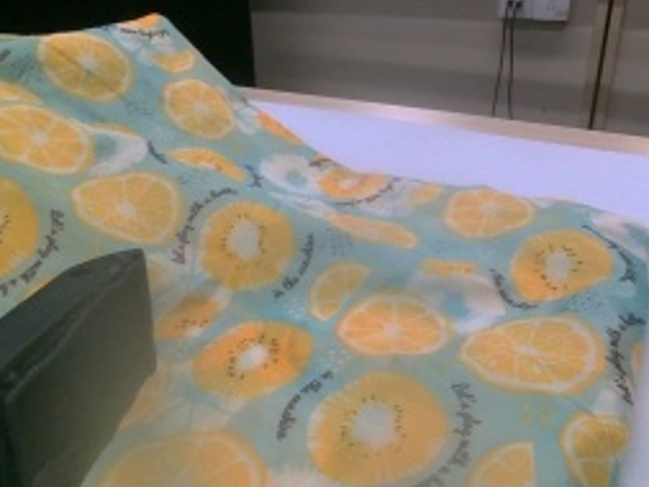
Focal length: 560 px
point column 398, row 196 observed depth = 31.9 centimetres.
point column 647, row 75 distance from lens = 130.6 centimetres.
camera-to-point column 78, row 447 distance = 7.1 centimetres.
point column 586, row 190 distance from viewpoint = 33.4 centimetres.
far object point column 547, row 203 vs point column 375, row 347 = Point column 547, row 203.
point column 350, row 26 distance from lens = 165.8 centimetres.
